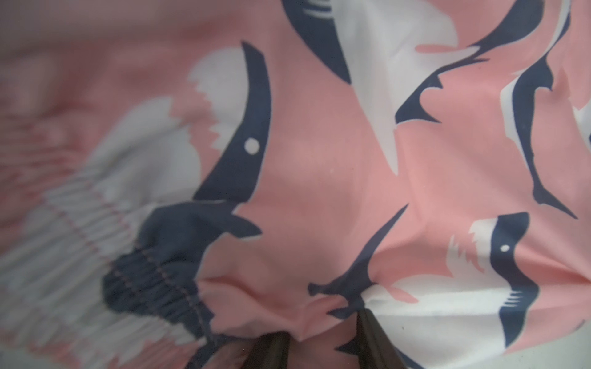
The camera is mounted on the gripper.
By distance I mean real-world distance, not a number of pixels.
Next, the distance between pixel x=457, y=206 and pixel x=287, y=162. 9.3 cm.
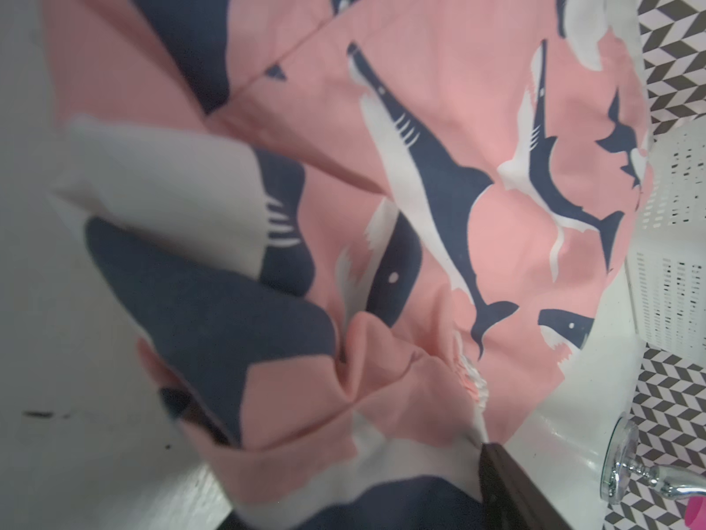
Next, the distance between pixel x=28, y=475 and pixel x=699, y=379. 92.8 cm.
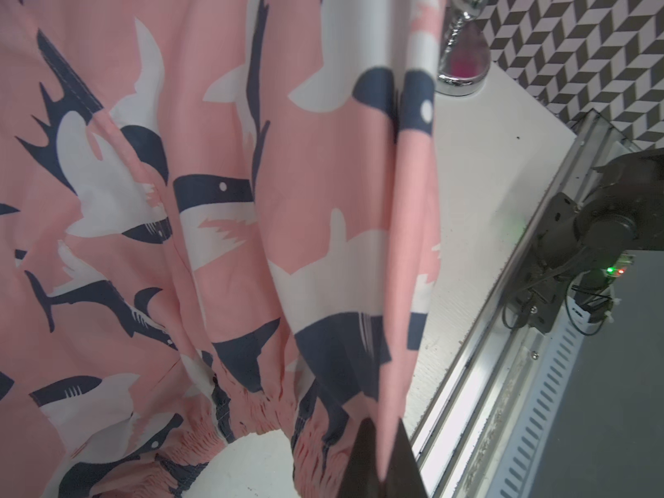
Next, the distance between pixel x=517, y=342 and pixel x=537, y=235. 14.0 cm.
